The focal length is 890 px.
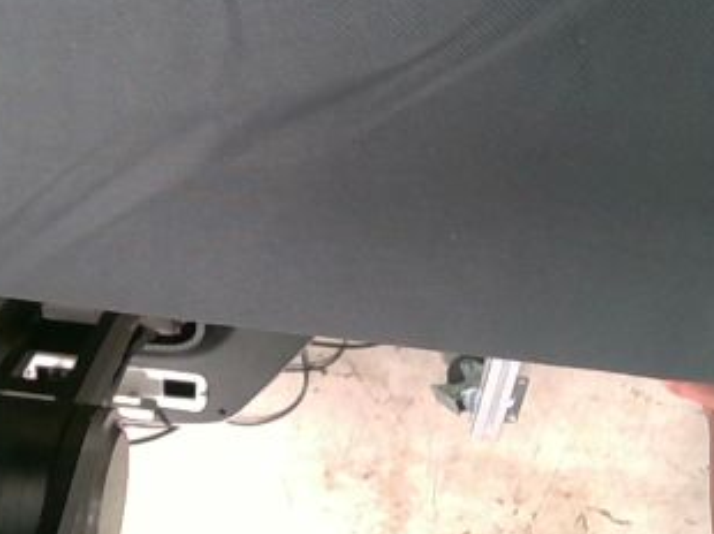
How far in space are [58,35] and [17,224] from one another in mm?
53

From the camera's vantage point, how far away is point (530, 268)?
22.9cm

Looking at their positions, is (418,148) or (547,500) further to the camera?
(547,500)

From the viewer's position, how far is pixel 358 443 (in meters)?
1.317

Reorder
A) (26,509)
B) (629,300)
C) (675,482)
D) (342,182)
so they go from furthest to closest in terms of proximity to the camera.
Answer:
(675,482) → (26,509) → (629,300) → (342,182)

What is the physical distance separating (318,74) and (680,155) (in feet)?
0.280

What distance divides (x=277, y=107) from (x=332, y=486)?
122.8 cm

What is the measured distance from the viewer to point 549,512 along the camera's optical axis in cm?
140.1

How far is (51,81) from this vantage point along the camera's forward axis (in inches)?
7.72

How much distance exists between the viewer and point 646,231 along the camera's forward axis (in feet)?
0.732

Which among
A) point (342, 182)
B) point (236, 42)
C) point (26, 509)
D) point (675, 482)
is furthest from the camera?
point (675, 482)

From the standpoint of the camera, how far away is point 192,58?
19.5cm

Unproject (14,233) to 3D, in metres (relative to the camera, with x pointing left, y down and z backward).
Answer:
(0.087, -0.008, -0.218)

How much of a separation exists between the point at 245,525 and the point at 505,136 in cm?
131.9

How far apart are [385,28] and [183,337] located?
0.760 m

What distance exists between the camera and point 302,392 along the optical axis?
125.8 centimetres

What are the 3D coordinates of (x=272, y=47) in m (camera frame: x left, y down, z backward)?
(0.019, -0.048, -0.194)

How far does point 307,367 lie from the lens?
4.042ft

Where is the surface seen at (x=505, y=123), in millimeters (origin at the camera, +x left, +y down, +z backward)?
(-33, -33, -206)

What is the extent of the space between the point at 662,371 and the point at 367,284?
85mm

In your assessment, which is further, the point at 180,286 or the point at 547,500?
the point at 547,500

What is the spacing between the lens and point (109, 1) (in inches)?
7.34

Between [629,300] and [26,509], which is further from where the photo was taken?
[26,509]
